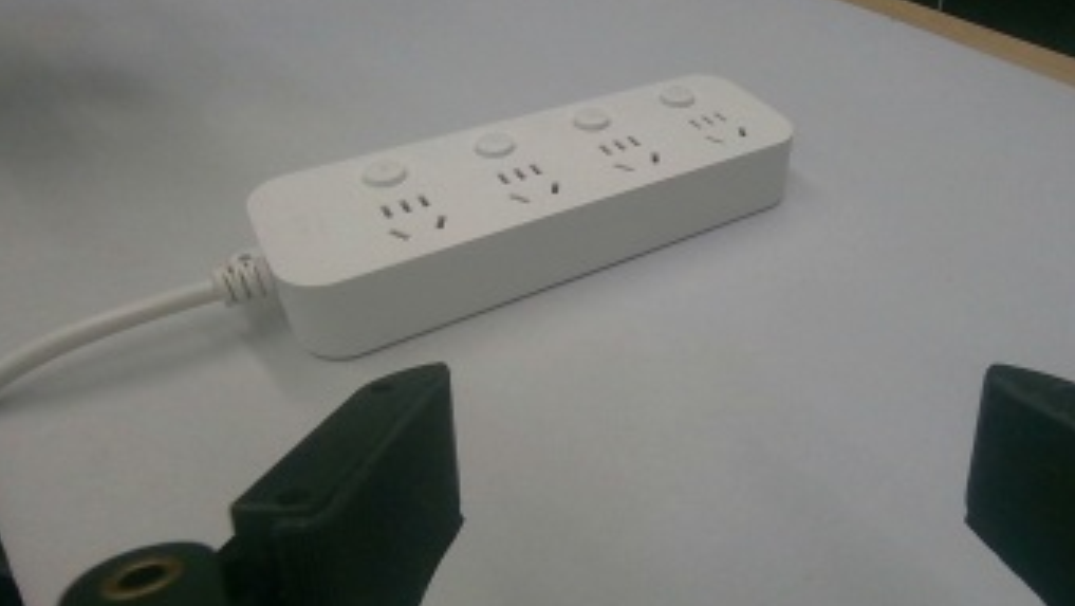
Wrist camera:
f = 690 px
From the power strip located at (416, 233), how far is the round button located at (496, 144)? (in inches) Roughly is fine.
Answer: 2
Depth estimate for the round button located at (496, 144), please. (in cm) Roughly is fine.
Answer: 26
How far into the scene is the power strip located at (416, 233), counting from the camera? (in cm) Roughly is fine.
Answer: 22
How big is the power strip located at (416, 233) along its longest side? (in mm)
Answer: 195
